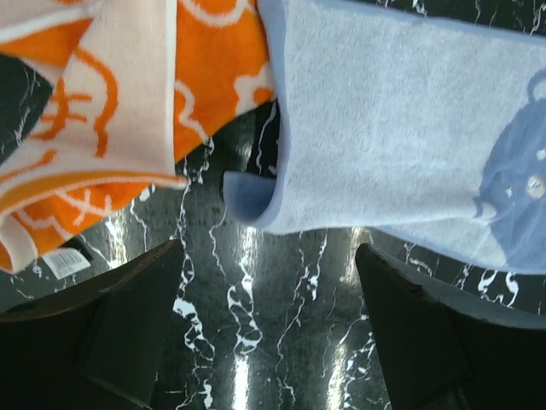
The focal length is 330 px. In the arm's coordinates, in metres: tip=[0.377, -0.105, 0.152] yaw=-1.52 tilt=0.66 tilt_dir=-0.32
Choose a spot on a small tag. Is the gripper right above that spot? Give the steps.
Small tag: at (64, 260)
Spot straight below the gripper: (227, 189)
Gap right in the image ≈ -0.131 m
Gap up in the image ≈ -0.053 m
Image right, in the arm's axes = (cos(yaw), sin(yaw)) = (cos(-1.52), sin(-1.52)) = (0.051, -0.999)
Image up, in the arm's axes = (-sin(yaw), cos(yaw)) = (0.999, 0.051)
Move = gap right · image right + gap up · image up = -0.131 · (0.051, -0.999) + (-0.053) · (0.999, 0.051) = (-0.060, 0.128) m
New position = tip + move = (0.377, -0.105) + (-0.060, 0.128) = (0.317, 0.023) m
Length of the move = √((-0.060)² + 0.128²) = 0.141 m
Lined up (within 0.02 m)? 0.141 ≥ 0.02, so no
